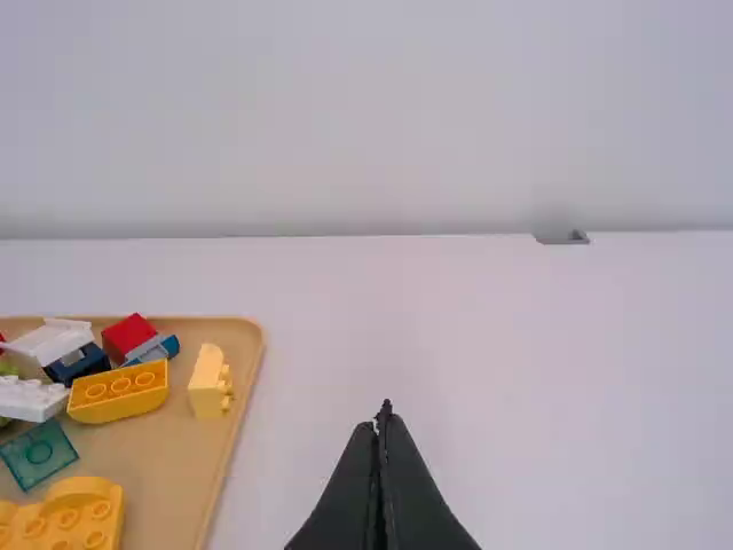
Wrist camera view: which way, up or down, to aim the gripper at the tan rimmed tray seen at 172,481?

down

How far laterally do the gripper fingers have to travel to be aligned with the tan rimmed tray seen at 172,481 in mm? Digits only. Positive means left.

+130

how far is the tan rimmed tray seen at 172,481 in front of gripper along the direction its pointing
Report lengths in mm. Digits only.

126

